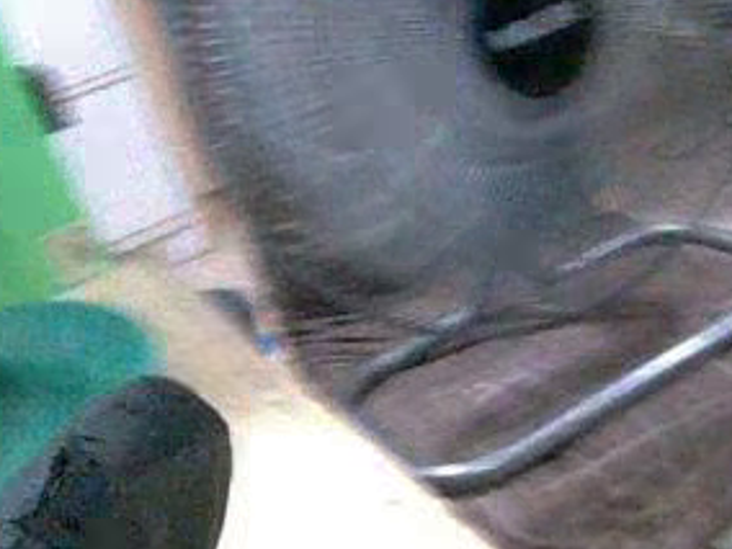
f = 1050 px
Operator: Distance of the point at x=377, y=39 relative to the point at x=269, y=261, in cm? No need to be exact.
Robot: roughly 25 cm
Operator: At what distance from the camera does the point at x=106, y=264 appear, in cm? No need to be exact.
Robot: roughly 54 cm
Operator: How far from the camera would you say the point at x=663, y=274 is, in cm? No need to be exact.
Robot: roughly 90 cm
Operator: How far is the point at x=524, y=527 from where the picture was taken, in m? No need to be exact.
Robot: roughly 0.73 m
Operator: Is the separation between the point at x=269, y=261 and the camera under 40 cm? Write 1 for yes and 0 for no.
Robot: 0
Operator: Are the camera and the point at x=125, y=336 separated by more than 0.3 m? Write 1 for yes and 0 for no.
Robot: 1
